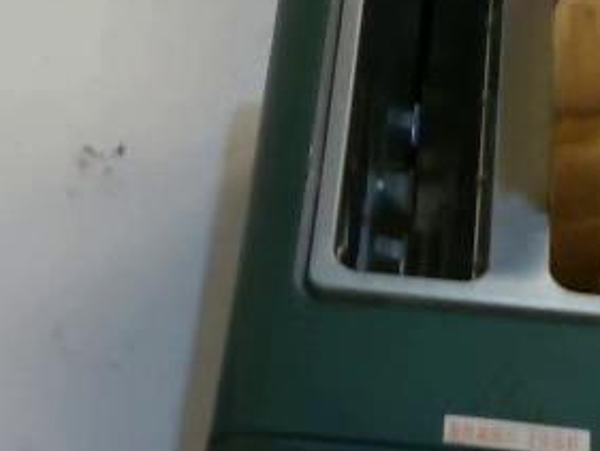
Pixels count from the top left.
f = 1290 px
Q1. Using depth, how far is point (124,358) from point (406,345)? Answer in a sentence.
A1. Measured point to point, point (124,358) and point (406,345) are 19.6 centimeters apart.

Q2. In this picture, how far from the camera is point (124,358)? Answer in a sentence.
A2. The camera sees point (124,358) at a depth of 44.8 centimeters.

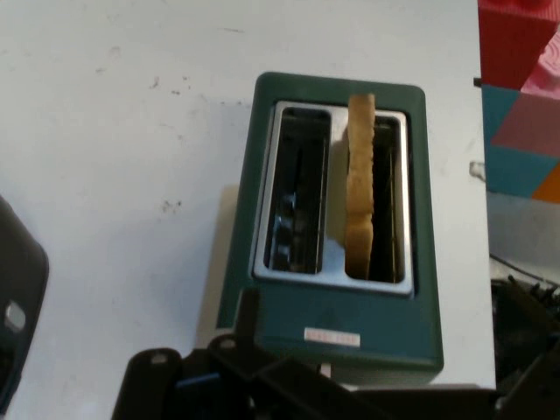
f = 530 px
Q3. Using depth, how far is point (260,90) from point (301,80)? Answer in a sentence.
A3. Measured point to point, point (260,90) and point (301,80) are 3.1 centimeters apart.

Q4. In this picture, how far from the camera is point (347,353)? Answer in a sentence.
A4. The camera sees point (347,353) at a depth of 28.1 centimeters.

